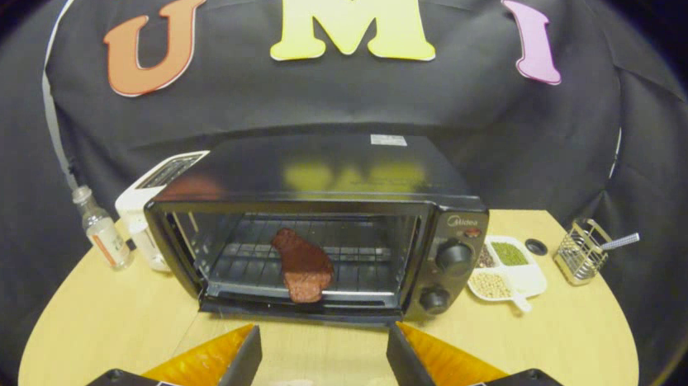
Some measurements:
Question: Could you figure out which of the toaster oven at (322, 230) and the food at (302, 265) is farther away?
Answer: the toaster oven

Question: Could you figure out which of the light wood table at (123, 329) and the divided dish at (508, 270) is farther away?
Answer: the divided dish

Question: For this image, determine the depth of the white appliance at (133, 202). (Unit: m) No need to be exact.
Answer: 0.31 m

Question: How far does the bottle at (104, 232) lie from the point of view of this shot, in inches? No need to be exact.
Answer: 14 in

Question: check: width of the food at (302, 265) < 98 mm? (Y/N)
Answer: Y

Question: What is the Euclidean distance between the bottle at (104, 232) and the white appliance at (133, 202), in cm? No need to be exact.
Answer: 14 cm

